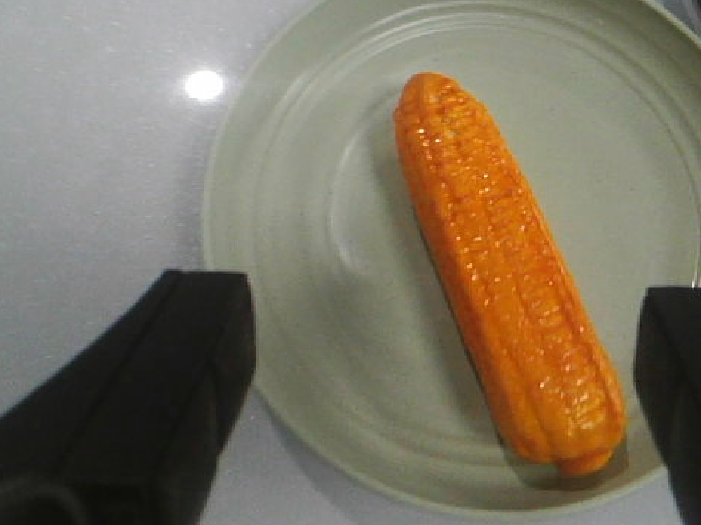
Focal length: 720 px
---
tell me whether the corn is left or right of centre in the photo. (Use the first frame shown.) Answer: Right.
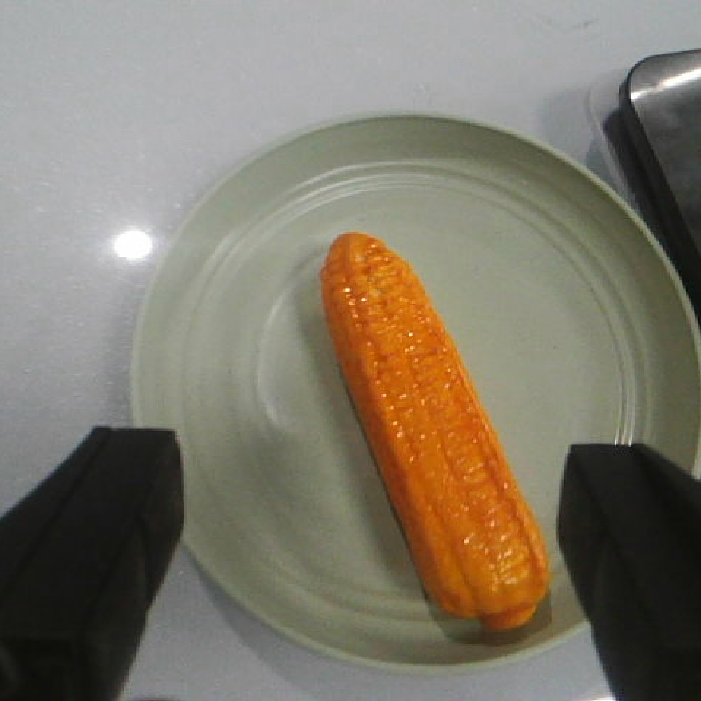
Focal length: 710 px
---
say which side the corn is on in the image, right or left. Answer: Right.
